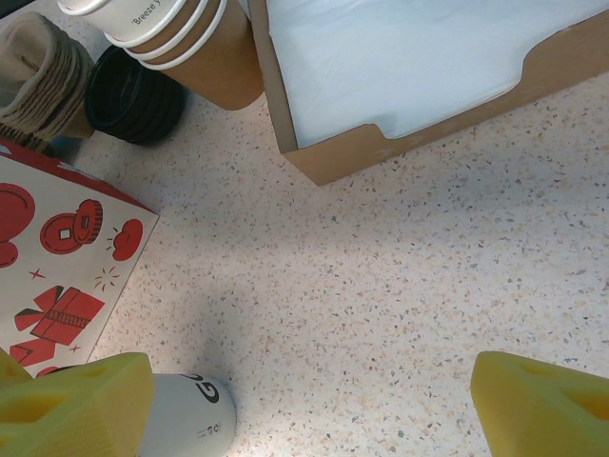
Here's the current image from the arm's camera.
Q1. How much distance separates the camera from the spot at pixel (x=525, y=425), in cm? Digits only.
A1. 7.2

Q2. Which one is deeper in the image, the spot at pixel (x=538, y=33) or the spot at pixel (x=143, y=257)?
A2. spot at pixel (x=143, y=257)

Q3. Okay, the spot at pixel (x=573, y=233) versus the spot at pixel (x=110, y=378): which one's closer to the camera?
A3. spot at pixel (x=110, y=378)

